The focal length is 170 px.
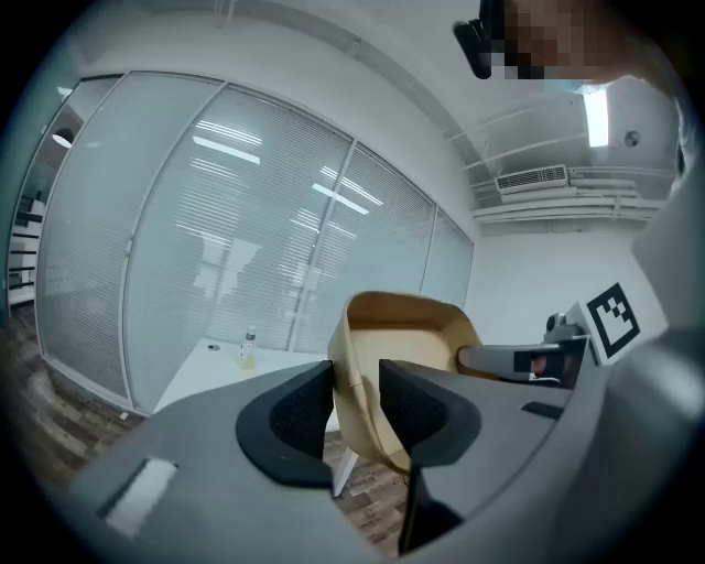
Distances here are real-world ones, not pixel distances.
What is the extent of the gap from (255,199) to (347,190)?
0.62 meters

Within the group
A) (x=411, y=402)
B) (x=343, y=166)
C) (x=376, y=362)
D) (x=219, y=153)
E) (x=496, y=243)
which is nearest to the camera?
(x=411, y=402)

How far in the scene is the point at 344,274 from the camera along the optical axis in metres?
1.14

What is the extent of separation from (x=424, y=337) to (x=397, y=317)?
4.6 centimetres

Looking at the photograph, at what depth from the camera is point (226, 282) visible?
784 mm

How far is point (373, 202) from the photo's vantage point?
1.22m

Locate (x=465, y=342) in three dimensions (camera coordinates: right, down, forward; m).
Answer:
(0.127, 0.070, 0.163)

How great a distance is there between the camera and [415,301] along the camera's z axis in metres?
0.16

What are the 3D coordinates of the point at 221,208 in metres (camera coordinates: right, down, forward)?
(-0.724, -0.400, 0.732)

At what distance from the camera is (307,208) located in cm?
98.4

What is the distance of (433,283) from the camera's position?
5.317 ft

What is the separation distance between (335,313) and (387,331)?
3.304 feet

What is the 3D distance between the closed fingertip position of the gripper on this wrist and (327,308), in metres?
1.02

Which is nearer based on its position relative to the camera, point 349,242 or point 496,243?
point 349,242

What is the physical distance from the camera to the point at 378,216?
124.9 cm

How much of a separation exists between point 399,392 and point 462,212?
2459mm

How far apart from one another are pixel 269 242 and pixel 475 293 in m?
2.46

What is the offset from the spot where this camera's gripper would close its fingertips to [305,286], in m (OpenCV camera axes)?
(-0.300, -0.018, 0.878)

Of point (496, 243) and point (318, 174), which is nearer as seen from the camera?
point (318, 174)

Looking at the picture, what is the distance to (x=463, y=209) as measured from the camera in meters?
1.87

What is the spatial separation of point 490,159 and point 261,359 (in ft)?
9.84

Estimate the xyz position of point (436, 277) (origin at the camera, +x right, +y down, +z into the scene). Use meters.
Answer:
(0.877, -0.044, 1.647)

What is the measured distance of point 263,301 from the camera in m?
0.90

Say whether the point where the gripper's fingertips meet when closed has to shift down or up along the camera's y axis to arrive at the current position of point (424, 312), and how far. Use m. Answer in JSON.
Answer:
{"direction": "up", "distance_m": 0.020}

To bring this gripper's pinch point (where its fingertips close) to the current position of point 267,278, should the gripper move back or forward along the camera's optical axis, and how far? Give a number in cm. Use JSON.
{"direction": "forward", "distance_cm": 79.2}

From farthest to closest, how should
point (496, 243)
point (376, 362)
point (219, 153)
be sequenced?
point (496, 243)
point (219, 153)
point (376, 362)

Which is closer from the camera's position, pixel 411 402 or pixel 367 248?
pixel 411 402
